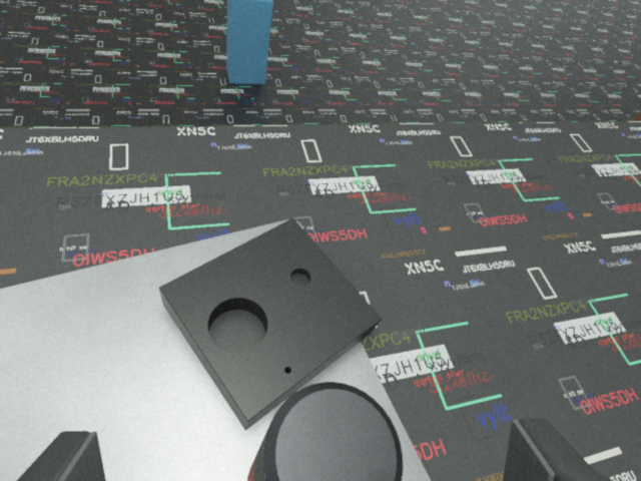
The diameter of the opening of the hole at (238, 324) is 4 centimetres.
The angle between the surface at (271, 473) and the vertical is 45°.
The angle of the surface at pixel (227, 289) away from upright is 90°.
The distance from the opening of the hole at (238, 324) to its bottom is 2 centimetres.
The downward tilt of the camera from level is 53°.
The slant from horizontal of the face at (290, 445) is 0°.
